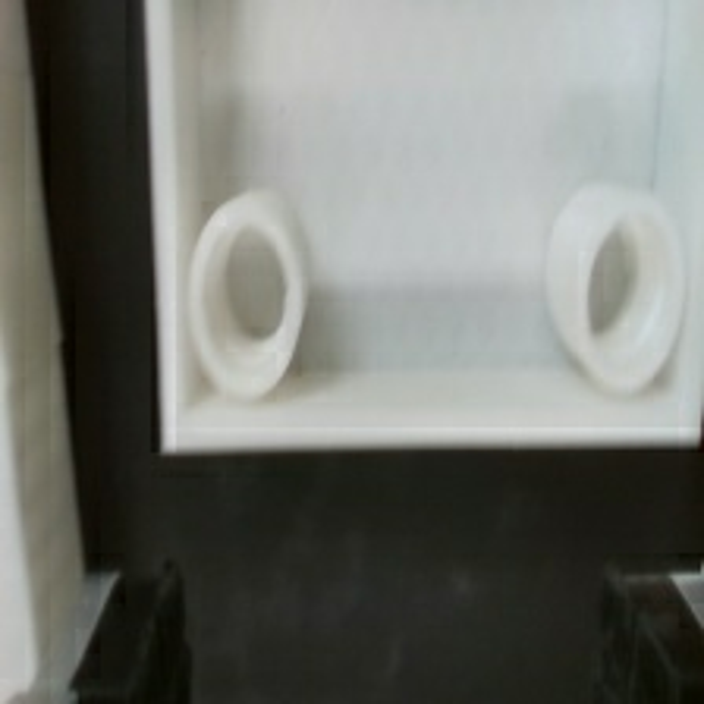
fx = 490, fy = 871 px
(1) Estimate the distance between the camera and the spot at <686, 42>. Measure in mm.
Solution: about 157 millimeters
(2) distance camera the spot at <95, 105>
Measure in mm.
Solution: about 165 millimeters
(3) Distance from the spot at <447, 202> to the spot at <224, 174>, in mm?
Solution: about 76 millimeters
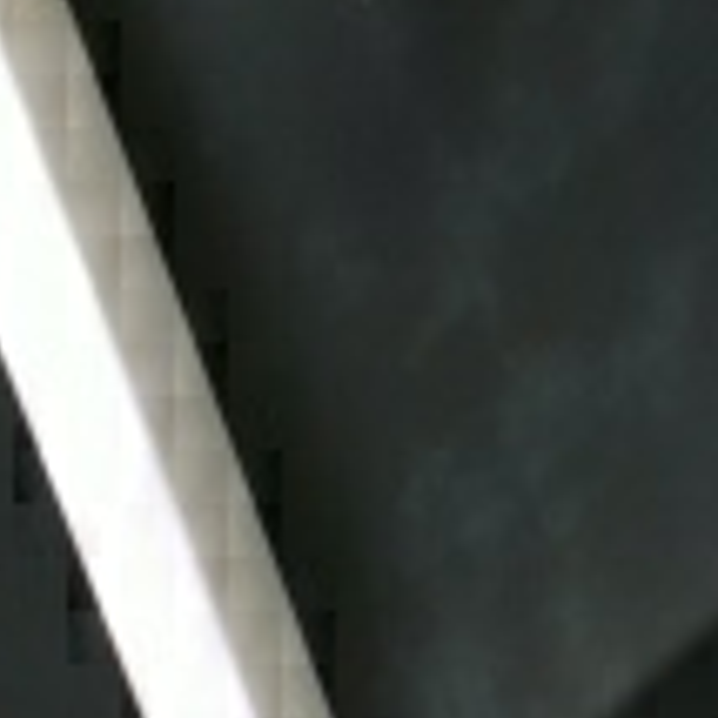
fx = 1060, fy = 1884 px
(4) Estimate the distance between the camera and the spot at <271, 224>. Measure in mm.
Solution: about 222 millimeters
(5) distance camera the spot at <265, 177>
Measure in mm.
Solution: about 221 millimeters
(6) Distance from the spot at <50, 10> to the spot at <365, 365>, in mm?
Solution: about 73 millimeters
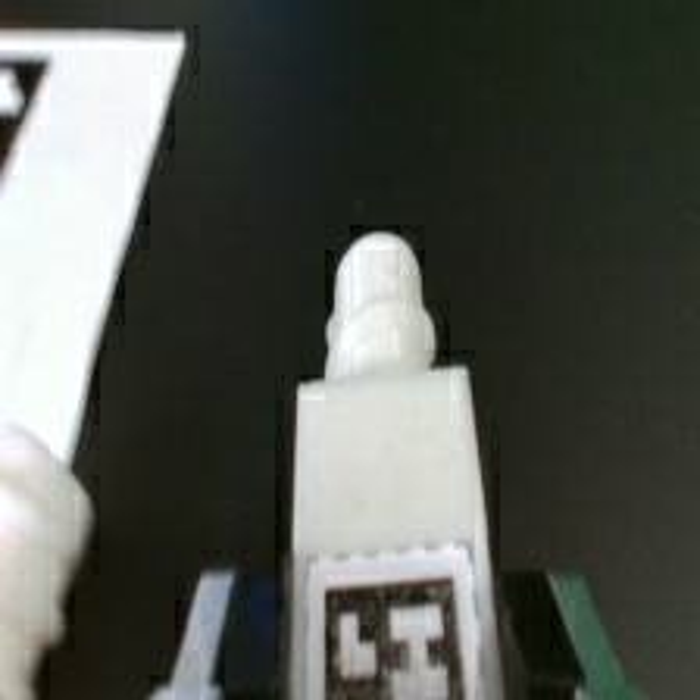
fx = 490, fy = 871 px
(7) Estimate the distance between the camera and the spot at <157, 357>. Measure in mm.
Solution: about 138 millimeters
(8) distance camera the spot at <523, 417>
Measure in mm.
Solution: about 126 millimeters
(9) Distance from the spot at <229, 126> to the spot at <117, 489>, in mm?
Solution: about 80 millimeters
